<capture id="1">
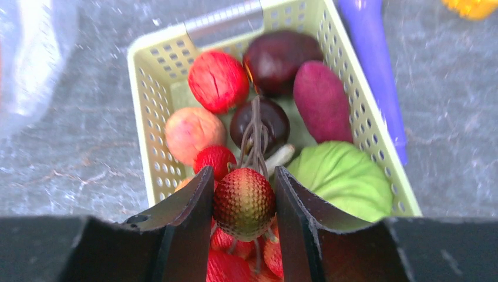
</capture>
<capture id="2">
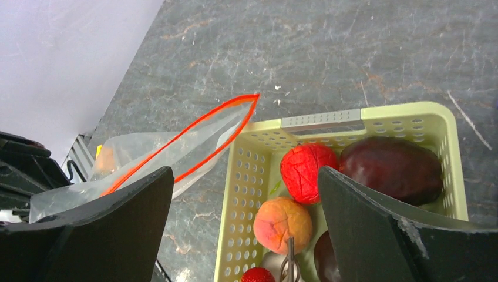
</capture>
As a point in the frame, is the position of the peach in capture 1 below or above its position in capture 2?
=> above
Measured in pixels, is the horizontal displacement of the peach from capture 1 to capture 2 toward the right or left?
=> right
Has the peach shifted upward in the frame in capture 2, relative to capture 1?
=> no
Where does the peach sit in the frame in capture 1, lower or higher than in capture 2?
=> higher
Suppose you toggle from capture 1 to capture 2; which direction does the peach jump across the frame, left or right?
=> right
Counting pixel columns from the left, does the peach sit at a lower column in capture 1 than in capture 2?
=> yes
